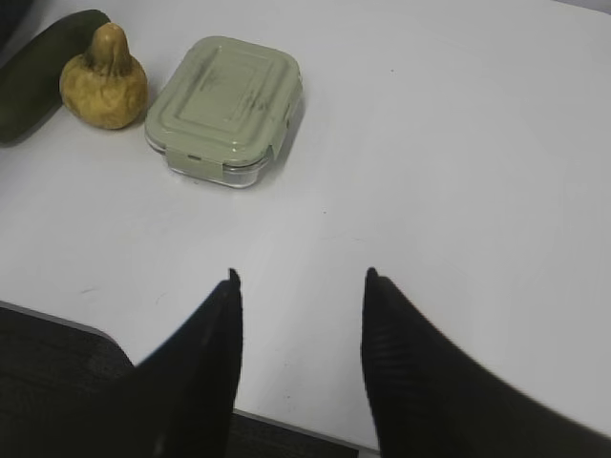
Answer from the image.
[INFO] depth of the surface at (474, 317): 363 millimetres.
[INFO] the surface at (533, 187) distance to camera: 442 millimetres.
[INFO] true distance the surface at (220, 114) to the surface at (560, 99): 376 millimetres.
